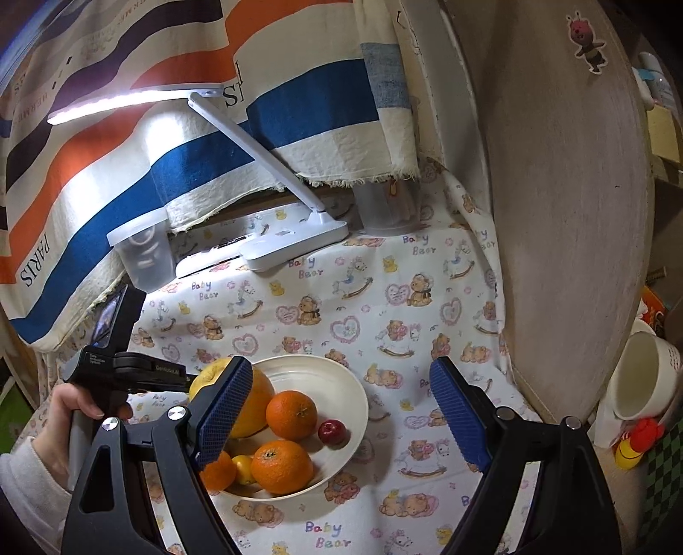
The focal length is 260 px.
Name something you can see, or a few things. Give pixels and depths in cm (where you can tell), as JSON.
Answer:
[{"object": "round wooden board", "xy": [568, 214]}, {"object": "pomelo", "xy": [256, 384]}, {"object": "bowl", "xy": [337, 376], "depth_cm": 28.5}, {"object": "white cup", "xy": [645, 376]}, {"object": "small yellow fruit", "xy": [243, 468], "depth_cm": 17.4}, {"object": "small red fruit", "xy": [332, 431], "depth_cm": 21.2}]

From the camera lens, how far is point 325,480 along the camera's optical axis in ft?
0.525

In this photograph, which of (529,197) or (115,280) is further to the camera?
(115,280)

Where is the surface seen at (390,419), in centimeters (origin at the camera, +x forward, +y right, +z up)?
(25.5, 5.3, -14.1)

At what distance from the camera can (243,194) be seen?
1.144 feet

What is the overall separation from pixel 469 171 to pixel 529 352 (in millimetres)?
227

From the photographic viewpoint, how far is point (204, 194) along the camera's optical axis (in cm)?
29.7

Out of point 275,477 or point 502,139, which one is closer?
point 275,477

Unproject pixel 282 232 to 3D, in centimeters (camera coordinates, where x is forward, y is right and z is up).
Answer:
(31.6, -7.4, 6.9)

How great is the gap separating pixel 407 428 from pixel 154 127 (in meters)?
0.476

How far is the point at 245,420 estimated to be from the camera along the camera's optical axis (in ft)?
0.691

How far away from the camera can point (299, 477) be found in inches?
6.32

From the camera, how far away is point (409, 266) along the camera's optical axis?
0.942 ft

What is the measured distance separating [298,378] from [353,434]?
110 millimetres

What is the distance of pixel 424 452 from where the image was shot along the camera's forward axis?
0.199m

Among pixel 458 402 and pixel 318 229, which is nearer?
pixel 458 402

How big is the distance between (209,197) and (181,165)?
0.062m

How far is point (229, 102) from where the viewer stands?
23.4cm
